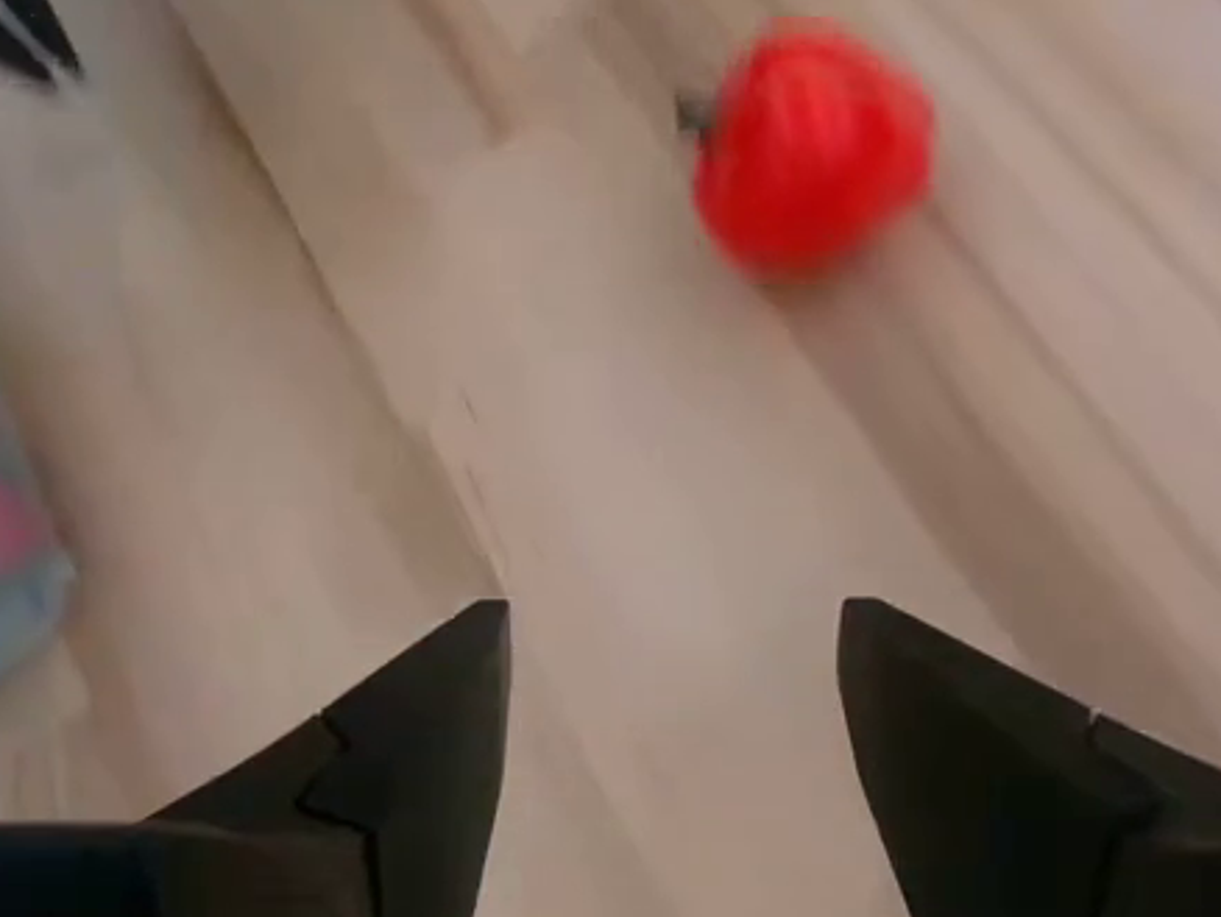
I need the width of the toy seen at (812, 129).
2.3 inches or so.

